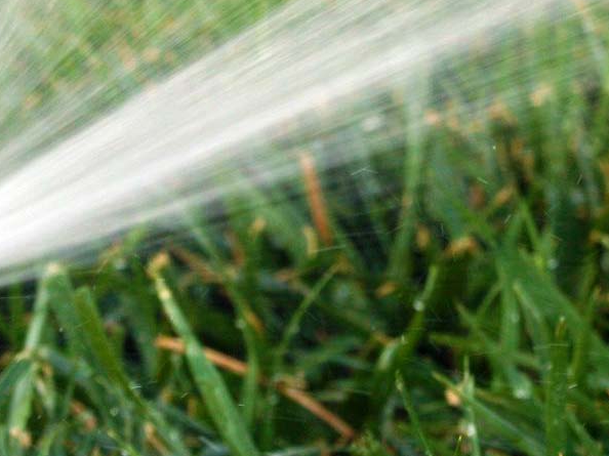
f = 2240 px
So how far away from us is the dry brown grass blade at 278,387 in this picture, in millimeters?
Around 380 mm

